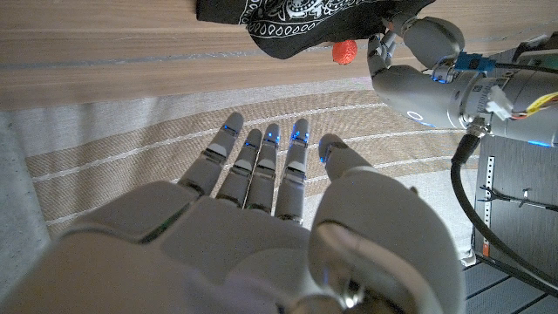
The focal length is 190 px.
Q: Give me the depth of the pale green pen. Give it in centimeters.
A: Not in frame
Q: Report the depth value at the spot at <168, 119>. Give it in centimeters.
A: 57.7 centimetres
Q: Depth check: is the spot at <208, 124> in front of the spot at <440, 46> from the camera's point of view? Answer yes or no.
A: No
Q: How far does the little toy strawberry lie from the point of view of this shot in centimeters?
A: 34.5 centimetres
